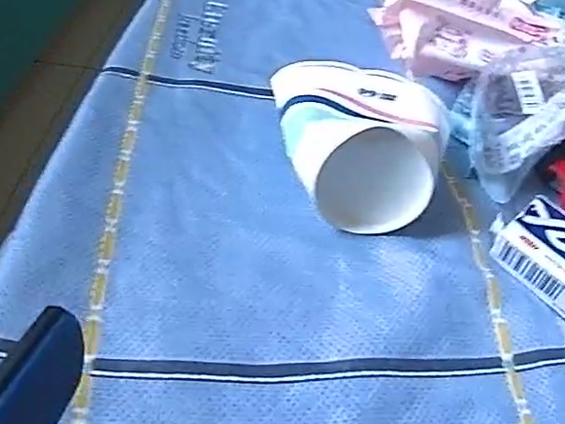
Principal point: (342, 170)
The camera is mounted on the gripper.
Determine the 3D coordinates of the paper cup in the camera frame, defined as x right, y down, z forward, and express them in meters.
(0.017, -0.003, 0.229)
